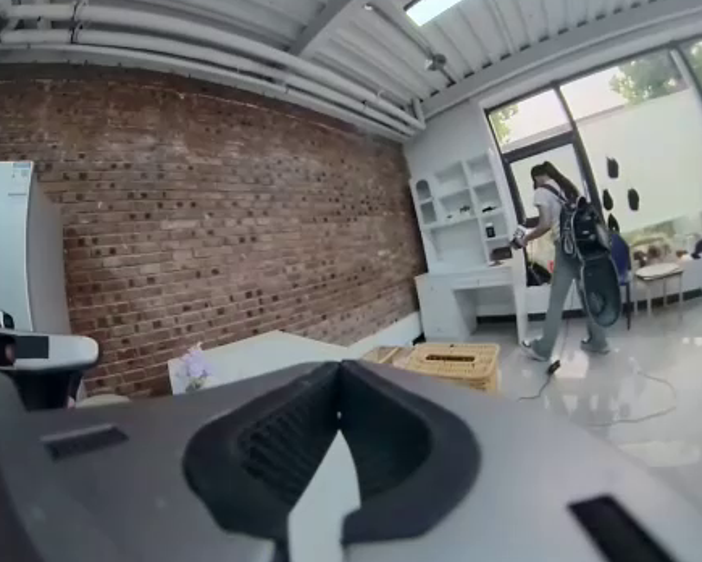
Q1. How far does the camera sit from the point at (x=354, y=191) in m?
A1. About 2.23 m

Q2. What's the range from the camera to the point at (x=184, y=233) in m?
A2. About 1.22 m

Q3. what depth is the point at (x=317, y=99) at
Measure in m.
A3. About 1.77 m

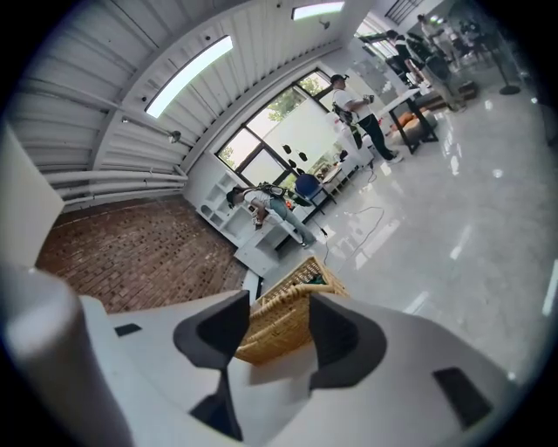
Q4. How far does the camera sit from the point at (x=339, y=185) in m?
A4. About 2.65 m

Q5. What's the range from the camera to the point at (x=247, y=222) in m?
A5. About 2.67 m

Q6. what depth is the point at (x=282, y=121) at
Measure in m.
A6. About 2.56 m

